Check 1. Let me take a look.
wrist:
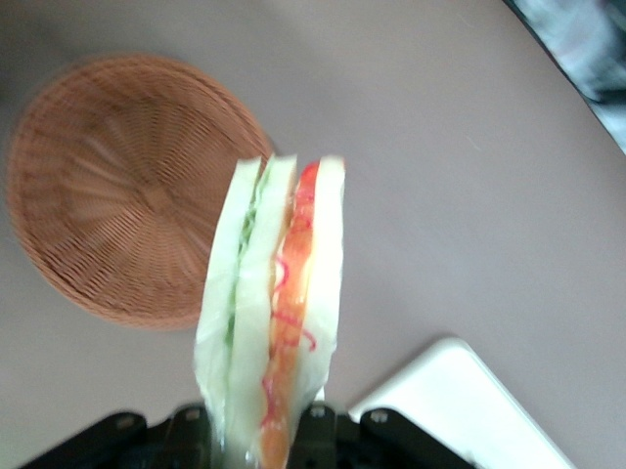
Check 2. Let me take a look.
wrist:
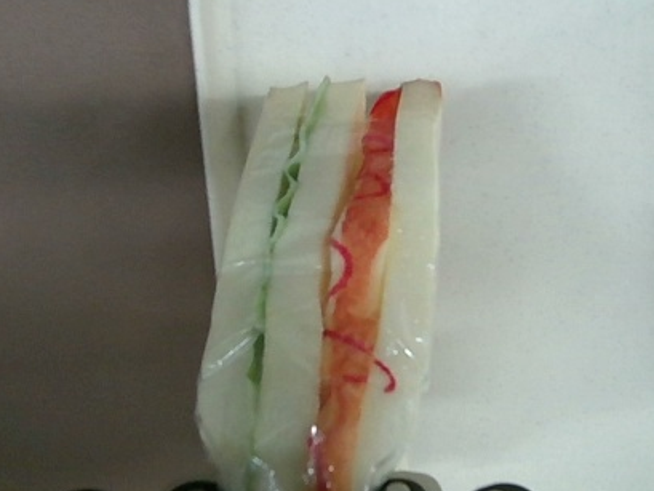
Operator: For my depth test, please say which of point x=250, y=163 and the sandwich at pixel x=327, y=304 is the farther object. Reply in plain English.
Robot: I think point x=250, y=163.
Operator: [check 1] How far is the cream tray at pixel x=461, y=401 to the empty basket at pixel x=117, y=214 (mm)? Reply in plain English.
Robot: roughly 505 mm
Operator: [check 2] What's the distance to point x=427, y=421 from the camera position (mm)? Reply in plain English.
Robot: Depth: 247 mm.
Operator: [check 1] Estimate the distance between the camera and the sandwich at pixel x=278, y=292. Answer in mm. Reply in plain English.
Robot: I'd estimate 121 mm.
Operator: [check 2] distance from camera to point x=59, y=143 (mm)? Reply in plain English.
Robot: It's about 227 mm away.
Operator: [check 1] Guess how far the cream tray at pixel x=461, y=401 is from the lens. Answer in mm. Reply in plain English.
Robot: 519 mm, roughly.
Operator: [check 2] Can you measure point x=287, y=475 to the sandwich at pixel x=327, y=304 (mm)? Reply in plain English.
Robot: About 32 mm.
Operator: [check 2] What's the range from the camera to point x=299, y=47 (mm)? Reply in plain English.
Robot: 209 mm or so.
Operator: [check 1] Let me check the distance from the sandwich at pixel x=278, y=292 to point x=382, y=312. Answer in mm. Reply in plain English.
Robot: Roughly 394 mm in a straight line.
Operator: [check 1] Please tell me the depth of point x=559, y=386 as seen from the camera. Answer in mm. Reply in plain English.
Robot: 521 mm.
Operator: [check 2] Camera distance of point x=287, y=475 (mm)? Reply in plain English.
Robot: Looks like 114 mm.
